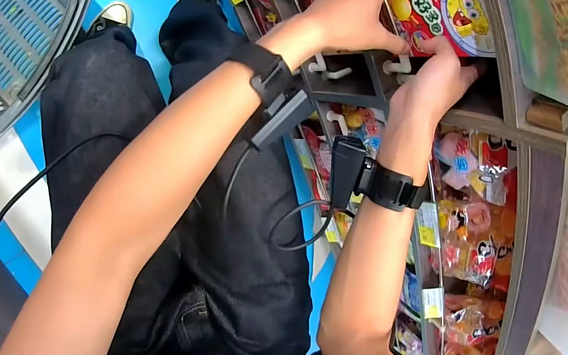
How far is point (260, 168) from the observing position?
1.235 feet

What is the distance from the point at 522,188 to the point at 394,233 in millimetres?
141

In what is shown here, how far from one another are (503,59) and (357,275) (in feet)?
0.81

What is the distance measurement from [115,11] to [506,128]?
0.79 metres

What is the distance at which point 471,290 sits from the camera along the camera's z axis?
0.60 metres

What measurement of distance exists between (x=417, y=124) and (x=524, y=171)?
11.5 cm

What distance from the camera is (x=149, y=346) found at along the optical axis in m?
0.33

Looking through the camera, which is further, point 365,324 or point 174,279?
point 174,279

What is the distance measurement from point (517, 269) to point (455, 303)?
0.32 metres

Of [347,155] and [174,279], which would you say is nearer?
[347,155]

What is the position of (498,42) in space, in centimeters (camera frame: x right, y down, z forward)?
(17.8, -11.6, 22.7)

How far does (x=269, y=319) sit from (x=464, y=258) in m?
0.33

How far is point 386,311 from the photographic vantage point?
32.7 cm

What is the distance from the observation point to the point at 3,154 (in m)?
0.68

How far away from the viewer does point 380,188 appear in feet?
1.05

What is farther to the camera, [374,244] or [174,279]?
[174,279]

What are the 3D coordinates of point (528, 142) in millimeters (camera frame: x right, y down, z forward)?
(218, -38, 247)

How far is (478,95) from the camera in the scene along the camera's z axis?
33.3 centimetres

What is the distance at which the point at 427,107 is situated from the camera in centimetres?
29.2

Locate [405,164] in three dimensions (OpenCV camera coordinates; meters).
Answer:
(0.114, -0.014, 0.309)

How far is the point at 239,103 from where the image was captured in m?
0.26
